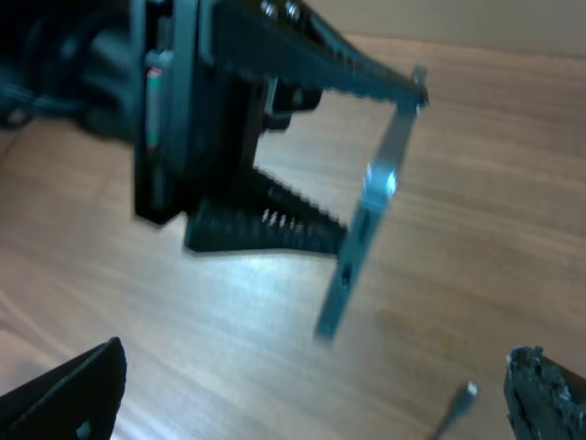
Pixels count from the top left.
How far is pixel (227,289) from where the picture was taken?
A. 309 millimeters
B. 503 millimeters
B
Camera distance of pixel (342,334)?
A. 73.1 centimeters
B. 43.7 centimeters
B
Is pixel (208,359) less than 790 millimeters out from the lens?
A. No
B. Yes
B
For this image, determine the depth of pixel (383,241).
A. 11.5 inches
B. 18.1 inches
B
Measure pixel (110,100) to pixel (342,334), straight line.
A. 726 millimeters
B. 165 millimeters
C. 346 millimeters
C
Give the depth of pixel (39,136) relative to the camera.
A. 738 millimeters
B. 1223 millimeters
A
